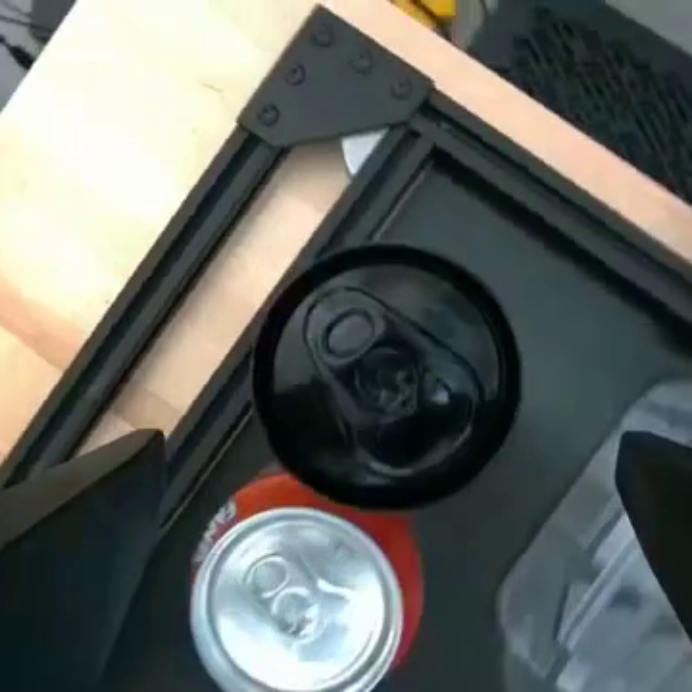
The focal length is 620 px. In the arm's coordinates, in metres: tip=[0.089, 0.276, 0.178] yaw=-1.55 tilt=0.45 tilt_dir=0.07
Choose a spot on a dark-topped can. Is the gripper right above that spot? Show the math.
Dark-topped can: at (387, 381)
Spot straight below the gripper: (386, 454)
Gap right in the picture ≈ 0.000 m
Gap up in the picture ≈ 0.014 m
Picture right, in the arm's axes = (cos(yaw), sin(yaw)) = (cos(-1.55), sin(-1.55)) = (0.021, -1.000)
Picture up, in the arm's axes = (-sin(yaw), cos(yaw)) = (1.000, 0.021)
Move = gap right * picture right + gap up * picture up = 0.000 * (0.021, -1.000) + 0.014 * (1.000, 0.021) = (0.014, 0.000) m
New position = tip + move = (0.089, 0.276) + (0.014, 0.000) = (0.103, 0.276) m
Distance to move = sqrt(0.014^2 + 0.000^2) = 0.014 m
Lined up (within 0.02 m)? 0.014 < 0.02, so yes
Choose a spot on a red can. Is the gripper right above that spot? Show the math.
Red can: at (289, 589)
Spot straight below the gripper: (386, 454)
Gap right in the picture ≈ -0.024 m
Gap up in the picture ≈ -0.038 m
Picture right, in the arm's axes = (cos(yaw), sin(yaw)) = (cos(-1.55), sin(-1.55)) = (0.021, -1.000)
Picture up, in the arm's axes = (-sin(yaw), cos(yaw)) = (1.000, 0.021)
Move = gap right * picture right + gap up * picture up = -0.024 * (0.021, -1.000) + (-0.038) * (1.000, 0.021) = (-0.039, 0.023) m
New position = tip + move = (0.089, 0.276) + (-0.039, 0.023) = (0.050, 0.299) m
Distance to move = sqrt((-0.039)^2 + 0.023^2) = 0.045 m
Lined up (within 0.02 m)? 0.045 >= 0.02, so no
